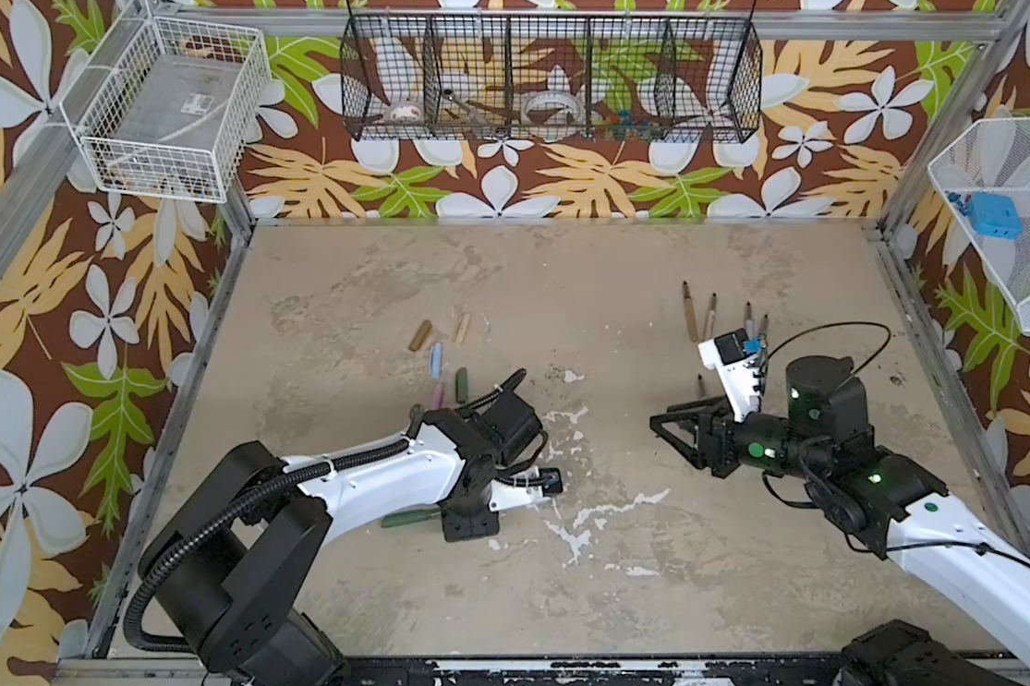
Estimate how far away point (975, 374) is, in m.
1.049
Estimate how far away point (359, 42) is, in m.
0.945
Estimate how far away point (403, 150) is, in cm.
114.9
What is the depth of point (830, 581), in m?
0.845
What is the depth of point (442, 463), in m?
0.604
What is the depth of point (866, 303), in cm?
113.5
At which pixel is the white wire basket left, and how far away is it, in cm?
(174, 106), 87.3 cm
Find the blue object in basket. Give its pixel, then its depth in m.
(991, 214), 0.871 m
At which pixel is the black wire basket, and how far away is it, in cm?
(551, 66), 100.8 cm
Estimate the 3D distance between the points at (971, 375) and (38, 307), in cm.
127.2
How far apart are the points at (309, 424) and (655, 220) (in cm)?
70.2
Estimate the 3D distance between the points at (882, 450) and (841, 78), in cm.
64.0
